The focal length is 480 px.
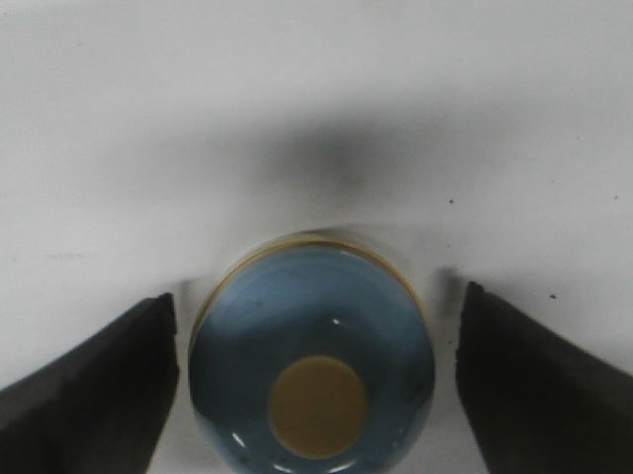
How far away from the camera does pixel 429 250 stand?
14.1cm

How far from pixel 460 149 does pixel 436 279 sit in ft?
0.126

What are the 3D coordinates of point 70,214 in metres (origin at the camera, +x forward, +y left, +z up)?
(0.138, 0.070, 0.000)

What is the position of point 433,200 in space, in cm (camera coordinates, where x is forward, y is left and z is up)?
(14.1, -3.4, 0.4)

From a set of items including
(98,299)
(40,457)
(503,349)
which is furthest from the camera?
(98,299)

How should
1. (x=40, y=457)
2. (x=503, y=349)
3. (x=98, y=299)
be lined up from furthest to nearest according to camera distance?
(x=98, y=299) → (x=503, y=349) → (x=40, y=457)

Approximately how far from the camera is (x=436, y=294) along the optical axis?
14.1cm

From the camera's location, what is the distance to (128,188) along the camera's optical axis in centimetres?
13.8

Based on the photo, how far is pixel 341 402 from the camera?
97mm

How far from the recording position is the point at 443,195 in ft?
0.463

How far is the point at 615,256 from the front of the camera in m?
0.142

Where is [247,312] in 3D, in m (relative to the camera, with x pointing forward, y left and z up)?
(0.107, 0.015, -0.021)

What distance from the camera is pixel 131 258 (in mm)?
138

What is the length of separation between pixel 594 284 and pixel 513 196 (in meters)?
0.035

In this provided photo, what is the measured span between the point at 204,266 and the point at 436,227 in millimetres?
68

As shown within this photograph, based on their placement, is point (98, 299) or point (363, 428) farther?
point (98, 299)

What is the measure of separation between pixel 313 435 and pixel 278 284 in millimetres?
31

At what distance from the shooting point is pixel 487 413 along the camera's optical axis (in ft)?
0.330

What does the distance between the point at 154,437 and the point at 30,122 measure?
0.307 ft

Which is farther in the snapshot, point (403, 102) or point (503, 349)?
point (403, 102)

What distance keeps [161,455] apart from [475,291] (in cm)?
9.8

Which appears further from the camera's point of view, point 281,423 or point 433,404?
point 433,404

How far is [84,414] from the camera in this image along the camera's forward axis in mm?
77
